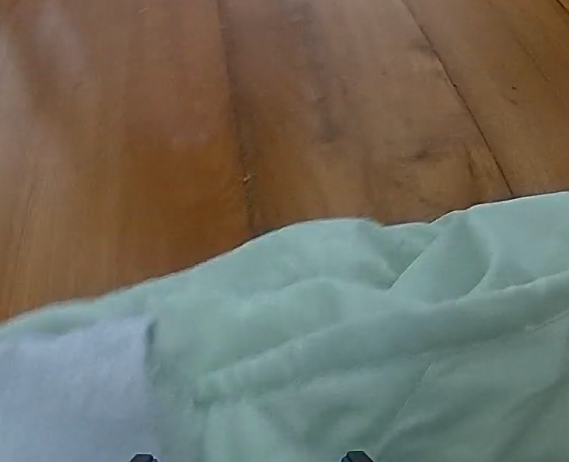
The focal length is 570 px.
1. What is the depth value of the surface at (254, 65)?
~0.342 m
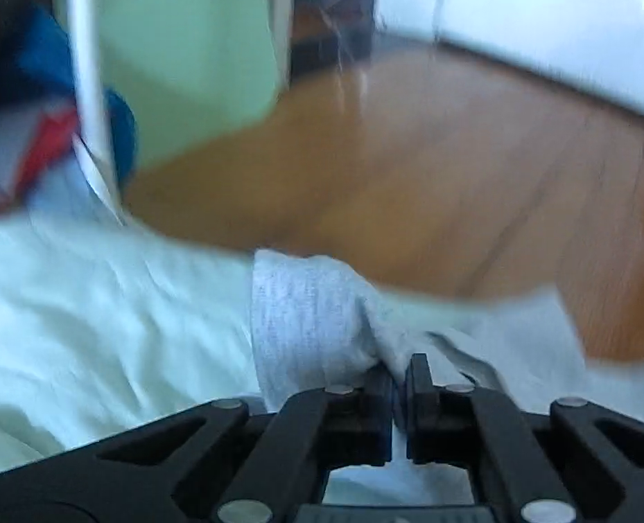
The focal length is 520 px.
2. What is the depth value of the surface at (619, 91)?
~1.081 m
